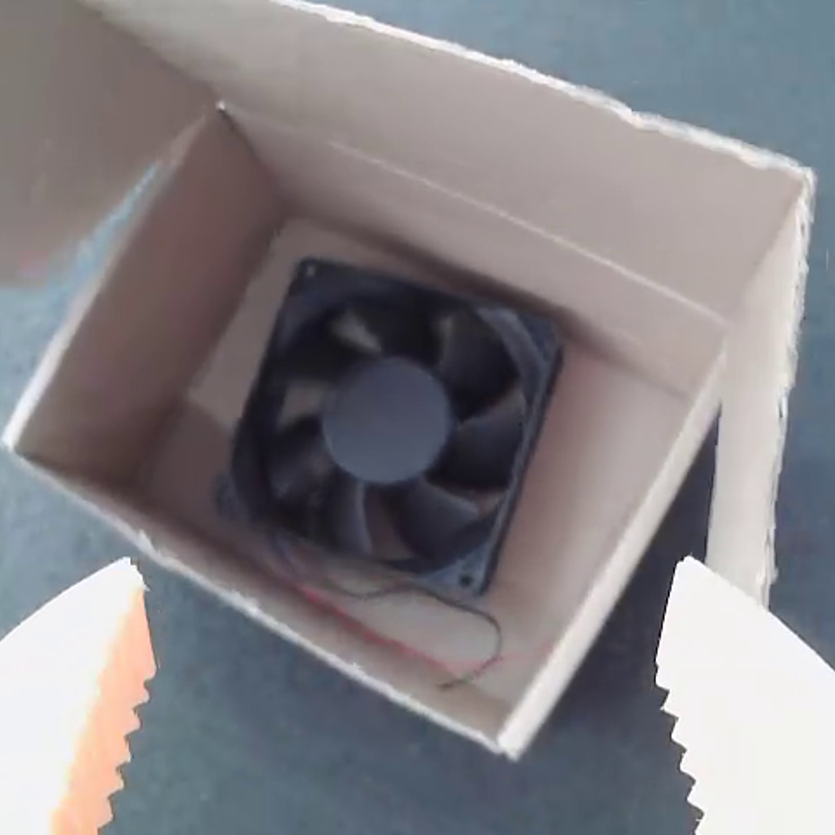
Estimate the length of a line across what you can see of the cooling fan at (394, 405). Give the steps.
Real size ≈ 8.9 cm
Opposite edges: (346, 556), (432, 290)
Size in pixels = sqrt((432 - 346)^2 + (556 - 290)^2) = 280 px
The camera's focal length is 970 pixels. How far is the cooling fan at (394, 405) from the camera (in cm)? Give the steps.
Distance from the camera = focal length * real size / size in pixels = 970 * 8.9 / 280 = 30.8 cm
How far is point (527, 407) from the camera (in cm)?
30.0
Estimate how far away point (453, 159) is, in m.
0.226
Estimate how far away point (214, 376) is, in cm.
34.8
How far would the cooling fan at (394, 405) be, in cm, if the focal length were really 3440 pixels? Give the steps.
Distance from the camera = focal length * real size / size in pixels = 3440 * 8.9 / 280 = 109.3 cm
